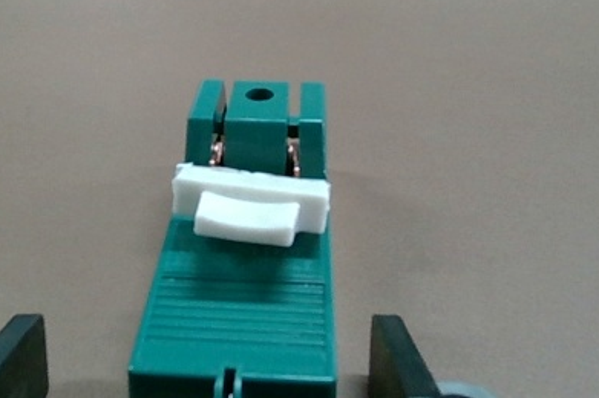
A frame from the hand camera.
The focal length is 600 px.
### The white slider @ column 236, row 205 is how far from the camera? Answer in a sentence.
The depth is 13.9 cm.

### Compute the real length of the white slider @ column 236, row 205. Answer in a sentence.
It's 3.7 cm long.

